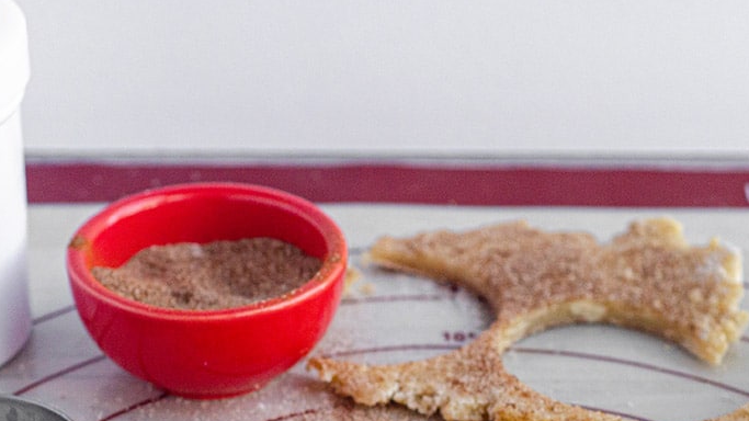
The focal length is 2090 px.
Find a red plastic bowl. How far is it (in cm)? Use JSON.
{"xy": [215, 330], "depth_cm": 63.1}
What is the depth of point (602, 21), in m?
0.862
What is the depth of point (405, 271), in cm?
73.6
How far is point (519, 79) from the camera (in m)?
0.874
